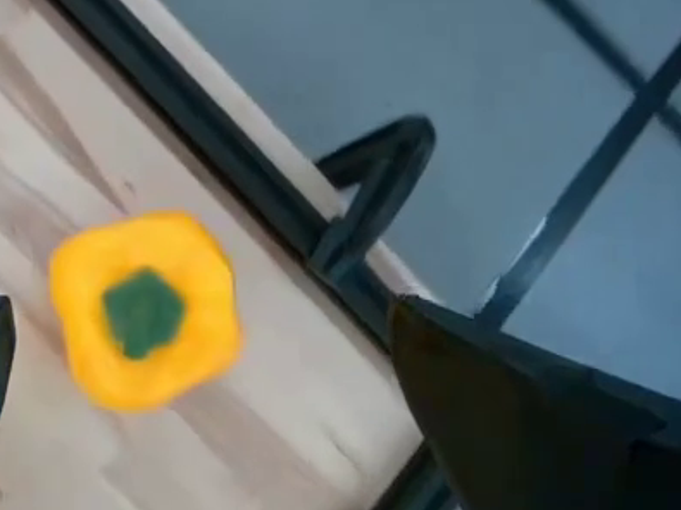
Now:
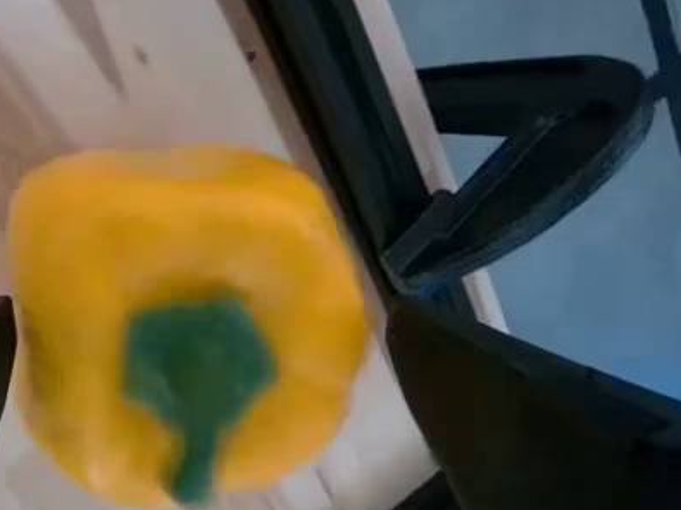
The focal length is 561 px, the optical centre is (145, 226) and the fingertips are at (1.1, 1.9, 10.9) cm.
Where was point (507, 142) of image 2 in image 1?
[366, 180]
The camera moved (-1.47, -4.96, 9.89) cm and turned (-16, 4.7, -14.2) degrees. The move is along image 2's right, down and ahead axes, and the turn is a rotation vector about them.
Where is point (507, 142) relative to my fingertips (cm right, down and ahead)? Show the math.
Match in image 1: (366, 180)
Lens distortion: small
With the camera's turn undone = (366, 180) rotated by (16, -4.7, 14.2) degrees = (348, 73)
Shift in x = 348 - 507 = -159 px
Pixels from centre = 348 - 145 = 203 px
Depth = (focal length * move right - pixels from centre * move ahead) / shift = (561 * (-1.47) - 203 * 9.89) / (-159) = (-824.67 - 2007.67) / (-159) = -2832.34 / (-159) = 17.8 cm
Right of the camera: about 11.6 cm
Down from the camera: about -2.7 cm
Offset = (right, down, depth) - fingertips = (11.6, -2.7, 17.8) - (1.1, 1.9, 10.9) = (10.5, -4.6, 6.9) cm
Would closing now pinch that exact spot? no
